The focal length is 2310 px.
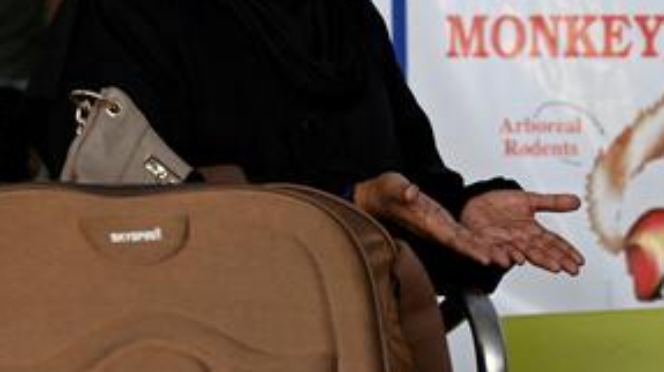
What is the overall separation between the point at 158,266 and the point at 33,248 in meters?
0.13

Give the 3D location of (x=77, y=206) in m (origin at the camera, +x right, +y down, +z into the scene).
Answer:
(-0.27, 0.02, 2.47)

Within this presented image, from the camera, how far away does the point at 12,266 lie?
241 cm

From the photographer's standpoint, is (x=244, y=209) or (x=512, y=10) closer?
(x=244, y=209)

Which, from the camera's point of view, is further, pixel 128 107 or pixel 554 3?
pixel 554 3

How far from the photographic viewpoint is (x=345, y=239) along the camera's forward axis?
251 cm

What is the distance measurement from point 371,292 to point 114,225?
283 millimetres

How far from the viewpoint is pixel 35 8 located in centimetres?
516

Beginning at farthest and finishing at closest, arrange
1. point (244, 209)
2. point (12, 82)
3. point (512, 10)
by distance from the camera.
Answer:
point (12, 82) → point (512, 10) → point (244, 209)

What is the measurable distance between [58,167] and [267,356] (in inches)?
23.9

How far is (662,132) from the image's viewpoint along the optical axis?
431cm

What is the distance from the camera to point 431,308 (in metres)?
2.60

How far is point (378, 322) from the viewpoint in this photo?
8.08 ft

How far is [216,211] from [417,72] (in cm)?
179

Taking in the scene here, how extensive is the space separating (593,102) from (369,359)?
194cm

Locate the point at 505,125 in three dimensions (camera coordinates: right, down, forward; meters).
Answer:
(0.32, -0.11, 4.29)

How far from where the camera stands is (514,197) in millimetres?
2875

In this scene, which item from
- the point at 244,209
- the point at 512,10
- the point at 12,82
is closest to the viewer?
the point at 244,209

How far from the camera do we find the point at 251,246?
97.9 inches

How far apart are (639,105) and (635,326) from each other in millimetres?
891

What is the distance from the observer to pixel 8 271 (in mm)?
2409

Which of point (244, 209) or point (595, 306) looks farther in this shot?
point (595, 306)

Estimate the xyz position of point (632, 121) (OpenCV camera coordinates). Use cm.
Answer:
(56, -12, 430)
